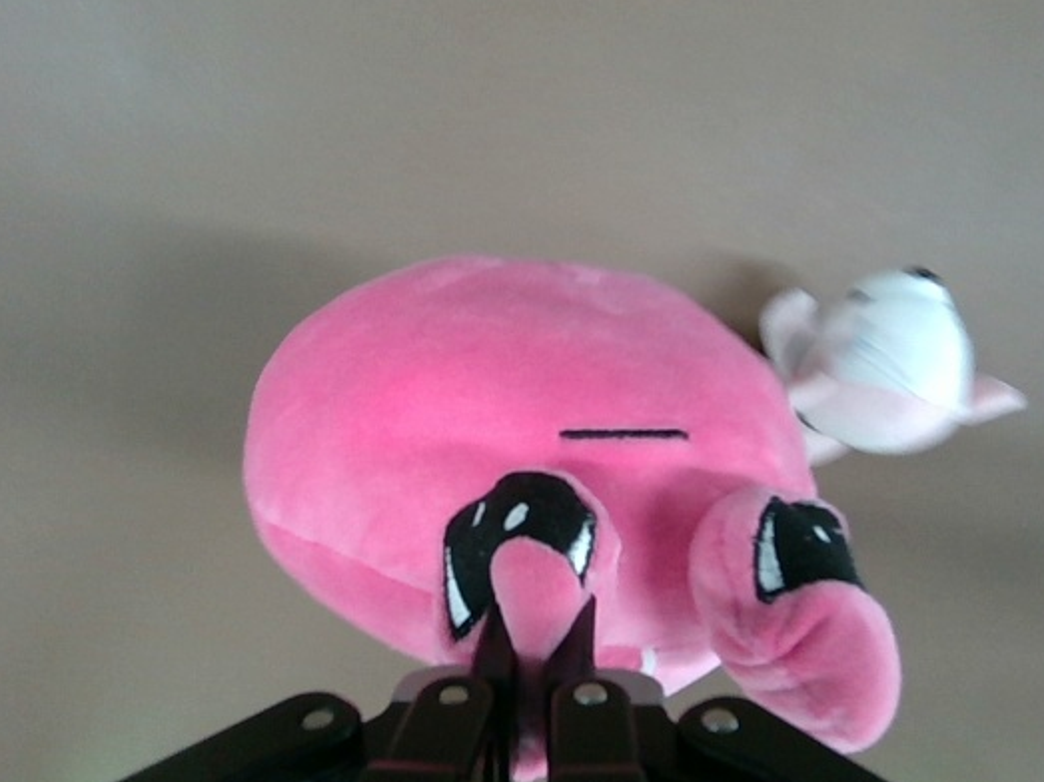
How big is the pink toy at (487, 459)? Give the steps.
True span: about 15.0 cm
Edge pixels: (251, 409), (845, 535)
Span in the image = sqrt((845 - 251)^2 + (535 - 409)^2) = 607 px
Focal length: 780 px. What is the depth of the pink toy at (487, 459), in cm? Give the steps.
Depth = focal length * true span / span in the image = 780 * 15.0 / 607 = 19.3 cm
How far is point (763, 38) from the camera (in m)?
0.535
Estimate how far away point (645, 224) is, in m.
0.553
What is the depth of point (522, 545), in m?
0.152
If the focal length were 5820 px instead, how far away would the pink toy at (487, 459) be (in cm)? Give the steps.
Depth = focal length * true span / span in the image = 5820 * 15.0 / 607 = 143.8 cm
